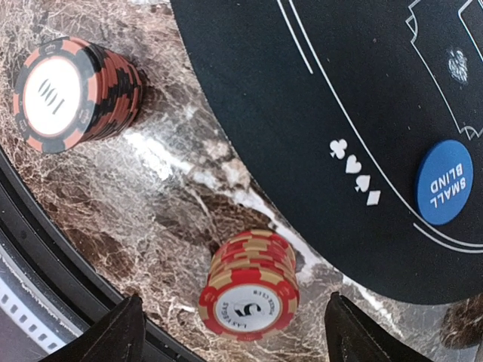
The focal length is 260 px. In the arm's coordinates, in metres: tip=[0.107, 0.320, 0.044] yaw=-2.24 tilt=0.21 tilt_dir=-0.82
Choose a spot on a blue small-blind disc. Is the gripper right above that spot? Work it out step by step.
Blue small-blind disc: at (445, 183)
Where the gripper would land: (235, 312)
Error right in the image ≈ 0.116 m
Error up in the image ≈ 0.045 m
Image right, in the arm's axes = (cos(yaw), sin(yaw)) = (cos(-2.24), sin(-2.24)) = (-0.620, -0.784)
Image up, in the arm's axes = (-sin(yaw), cos(yaw)) = (0.784, -0.620)
Move = error right × image right + error up × image up = 0.116 × (-0.620, -0.784) + 0.045 × (0.784, -0.620) = (-0.037, -0.119) m
Target = tip + move = (0.107, 0.320) + (-0.037, -0.119) = (0.070, 0.201) m
Distance to move = √((-0.037)² + (-0.119)²) = 0.125 m
Lined up (within 0.02 m)? 0.125 ≥ 0.02, so no
